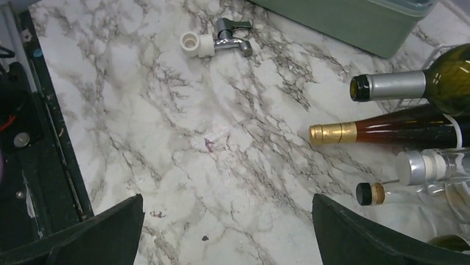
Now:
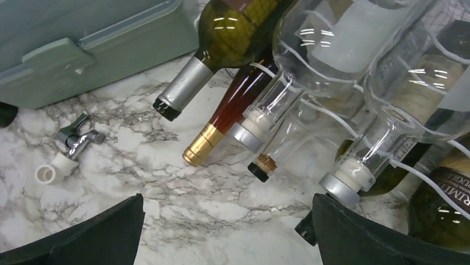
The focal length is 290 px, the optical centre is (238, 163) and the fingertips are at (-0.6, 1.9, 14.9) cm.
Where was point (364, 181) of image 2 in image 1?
out of view
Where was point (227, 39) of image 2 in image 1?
[458, 82]
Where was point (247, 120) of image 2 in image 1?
[429, 158]
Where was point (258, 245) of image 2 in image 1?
[303, 241]
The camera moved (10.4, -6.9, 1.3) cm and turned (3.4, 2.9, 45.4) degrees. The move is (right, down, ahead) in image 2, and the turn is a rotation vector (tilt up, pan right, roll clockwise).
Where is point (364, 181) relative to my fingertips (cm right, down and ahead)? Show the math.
Same point in image 1: out of view, so can't triangulate
Estimated depth ≈ 22.1 cm
Right of the camera = (x - centre x) · depth / focal length = (364 - 238) · 22.1 / 290 = 9.6 cm
Down from the camera = (y - centre y) · depth / focal length = (181 - 163) · 22.1 / 290 = 1.4 cm
From the fingertips = (right, down, depth) - fingertips = (9.6, 1.4, 22.1) - (-0.6, 1.9, 14.9) = (10.2, -0.5, 7.2) cm
If I closed now, would that point be between the fingertips? no
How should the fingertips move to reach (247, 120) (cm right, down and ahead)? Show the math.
Same point in image 1: (429, 158)
Lens distortion: small
Without the rotation = (429, 158) rotated by (-3.4, -2.9, -45.4) degrees = (357, 50)
Disparity in x = 357 - 247 = 110 px
Pixels from centre = 357 - 238 = 119 px
Depth = (focal length · move right - pixels from centre · move ahead) / disparity = (290 · 10.4 - 119 · 1.3) / 110 = (3016 - 154.7) / 110 = 2861.3 / 110 = 26.0 cm
Right of the camera = (x - centre x) · depth / focal length = (247 - 238) · 26.0 / 290 = 0.8 cm
Down from the camera = (y - centre y) · depth / focal length = (120 - 163) · 26.0 / 290 = -3.9 cm
From the fingertips = (right, down, depth) - fingertips = (0.8, -3.9, 26.0) - (-0.6, 1.9, 14.9) = (1.4, -5.8, 11.1) cm
If I closed now, would that point be between the fingertips? no
